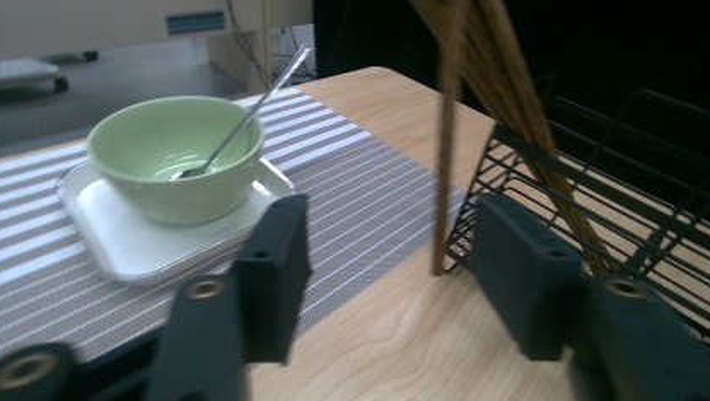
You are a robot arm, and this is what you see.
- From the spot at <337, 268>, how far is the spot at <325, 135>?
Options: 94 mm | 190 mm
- 190 mm
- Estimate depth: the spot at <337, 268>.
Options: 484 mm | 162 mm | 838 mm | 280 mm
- 280 mm
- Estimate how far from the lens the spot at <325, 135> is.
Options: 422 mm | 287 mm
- 422 mm
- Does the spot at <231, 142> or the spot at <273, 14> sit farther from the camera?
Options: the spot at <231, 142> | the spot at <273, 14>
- the spot at <273, 14>
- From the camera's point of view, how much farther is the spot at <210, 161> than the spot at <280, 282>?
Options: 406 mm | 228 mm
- 228 mm
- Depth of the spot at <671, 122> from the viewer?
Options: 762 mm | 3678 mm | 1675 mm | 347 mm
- 762 mm
